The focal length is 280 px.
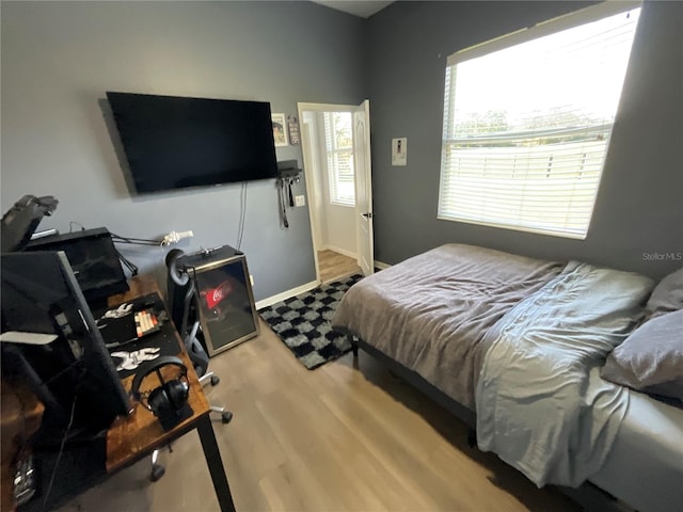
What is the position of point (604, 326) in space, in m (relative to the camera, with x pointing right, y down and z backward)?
(1.30, 0.35, -1.38)

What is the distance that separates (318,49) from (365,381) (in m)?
3.14

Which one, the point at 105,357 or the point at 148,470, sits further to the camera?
the point at 148,470

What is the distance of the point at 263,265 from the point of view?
9.89ft

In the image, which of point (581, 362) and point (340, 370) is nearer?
point (581, 362)

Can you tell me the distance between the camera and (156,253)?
7.79 ft

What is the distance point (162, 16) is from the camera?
2.07 meters

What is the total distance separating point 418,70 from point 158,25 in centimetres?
225

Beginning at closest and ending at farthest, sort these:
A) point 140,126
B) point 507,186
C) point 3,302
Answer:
point 3,302
point 140,126
point 507,186

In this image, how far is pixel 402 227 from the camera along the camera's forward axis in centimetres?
349

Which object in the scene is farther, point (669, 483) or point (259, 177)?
point (259, 177)

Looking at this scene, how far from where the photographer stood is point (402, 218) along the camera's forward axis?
136 inches

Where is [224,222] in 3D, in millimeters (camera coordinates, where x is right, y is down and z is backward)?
(-1117, -321, -2678)

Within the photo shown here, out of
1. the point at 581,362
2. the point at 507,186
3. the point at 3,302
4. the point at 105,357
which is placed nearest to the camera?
the point at 3,302

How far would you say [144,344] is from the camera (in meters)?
1.29

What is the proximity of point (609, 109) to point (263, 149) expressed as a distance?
2622 mm

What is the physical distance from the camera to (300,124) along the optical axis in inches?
113

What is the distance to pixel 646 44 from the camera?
65.2 inches

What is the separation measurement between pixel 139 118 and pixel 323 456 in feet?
8.45

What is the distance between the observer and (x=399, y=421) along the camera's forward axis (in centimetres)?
174

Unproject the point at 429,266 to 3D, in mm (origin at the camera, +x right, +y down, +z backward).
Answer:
(728, 84, -2316)

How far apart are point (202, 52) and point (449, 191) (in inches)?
100

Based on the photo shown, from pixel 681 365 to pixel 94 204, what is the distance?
3.27m
